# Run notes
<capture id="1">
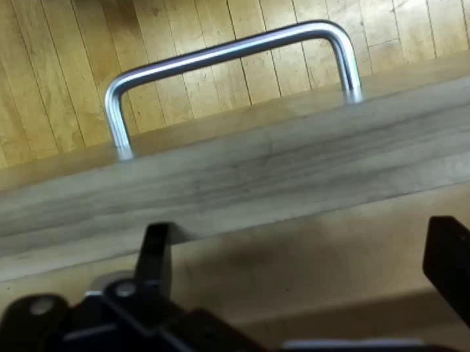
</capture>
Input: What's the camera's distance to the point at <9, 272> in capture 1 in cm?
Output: 15.9 cm
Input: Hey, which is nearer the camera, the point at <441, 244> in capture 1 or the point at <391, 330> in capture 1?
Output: The point at <441, 244> in capture 1
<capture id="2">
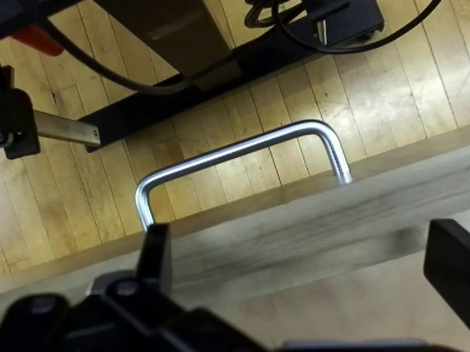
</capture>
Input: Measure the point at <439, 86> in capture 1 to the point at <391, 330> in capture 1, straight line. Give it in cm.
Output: 16.7 cm
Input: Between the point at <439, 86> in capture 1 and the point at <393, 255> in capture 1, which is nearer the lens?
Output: The point at <439, 86> in capture 1
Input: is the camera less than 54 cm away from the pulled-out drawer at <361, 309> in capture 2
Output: Yep
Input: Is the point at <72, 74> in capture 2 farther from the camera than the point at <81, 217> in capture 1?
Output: Yep
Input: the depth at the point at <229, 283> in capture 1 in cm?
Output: 26.3 cm
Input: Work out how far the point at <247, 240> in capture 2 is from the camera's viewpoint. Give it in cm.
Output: 16.8 cm
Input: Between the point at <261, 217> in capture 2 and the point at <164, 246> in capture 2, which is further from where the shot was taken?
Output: The point at <261, 217> in capture 2
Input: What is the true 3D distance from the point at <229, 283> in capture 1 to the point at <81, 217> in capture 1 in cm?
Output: 12.7 cm
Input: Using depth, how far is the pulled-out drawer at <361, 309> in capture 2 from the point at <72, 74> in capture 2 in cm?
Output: 91.9 cm
